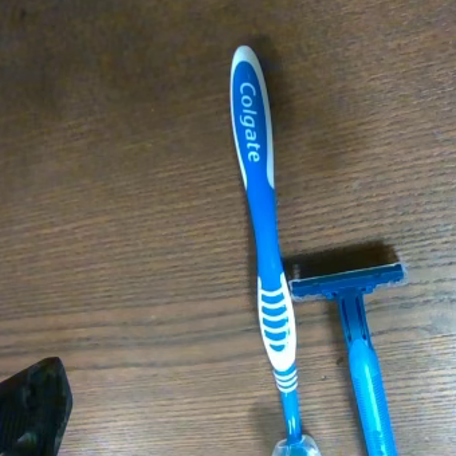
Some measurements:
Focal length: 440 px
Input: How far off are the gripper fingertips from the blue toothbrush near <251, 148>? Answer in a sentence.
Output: It's 8.0 cm.
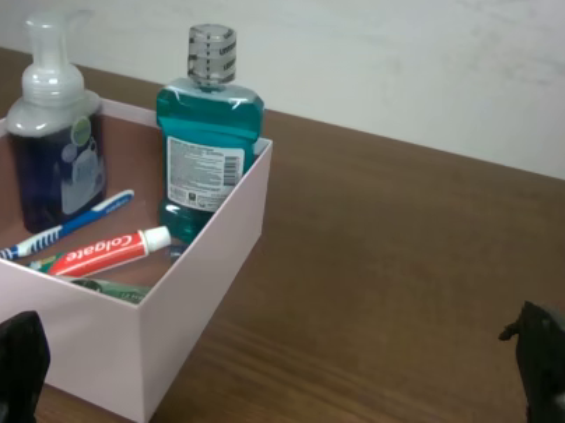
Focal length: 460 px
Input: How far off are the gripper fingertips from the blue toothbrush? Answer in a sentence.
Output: It's 31.2 cm.
